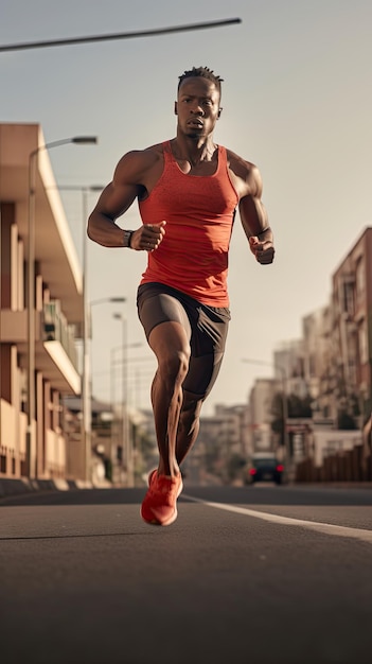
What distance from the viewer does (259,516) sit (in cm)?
978

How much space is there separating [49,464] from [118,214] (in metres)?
56.0

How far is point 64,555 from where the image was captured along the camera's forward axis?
564 centimetres

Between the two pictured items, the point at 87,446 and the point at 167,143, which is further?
the point at 87,446

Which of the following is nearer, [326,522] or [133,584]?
[133,584]

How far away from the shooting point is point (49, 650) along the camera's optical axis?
119 inches

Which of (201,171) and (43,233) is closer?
(201,171)

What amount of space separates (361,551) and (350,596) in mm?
1616

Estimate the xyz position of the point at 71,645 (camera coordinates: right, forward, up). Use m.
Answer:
(-0.27, 3.08, -0.73)

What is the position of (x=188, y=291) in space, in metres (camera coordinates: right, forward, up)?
(0.01, 7.77, 0.24)

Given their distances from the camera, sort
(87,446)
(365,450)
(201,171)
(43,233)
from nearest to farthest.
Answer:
(201,171)
(365,450)
(43,233)
(87,446)

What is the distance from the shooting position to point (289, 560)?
5.11 metres

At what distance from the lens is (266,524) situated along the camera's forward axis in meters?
8.16

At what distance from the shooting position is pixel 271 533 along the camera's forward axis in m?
7.10

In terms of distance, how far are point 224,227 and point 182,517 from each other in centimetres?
278

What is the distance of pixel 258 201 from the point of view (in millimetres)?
8539

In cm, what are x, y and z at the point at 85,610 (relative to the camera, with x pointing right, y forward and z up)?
(-28, 371, -78)

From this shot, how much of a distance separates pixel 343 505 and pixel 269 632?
39.5ft

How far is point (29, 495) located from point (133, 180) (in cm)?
1799

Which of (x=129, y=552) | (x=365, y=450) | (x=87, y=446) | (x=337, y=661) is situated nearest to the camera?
(x=337, y=661)

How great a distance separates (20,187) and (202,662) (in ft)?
134

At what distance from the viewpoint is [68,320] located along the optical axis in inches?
2990

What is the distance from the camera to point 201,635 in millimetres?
3209
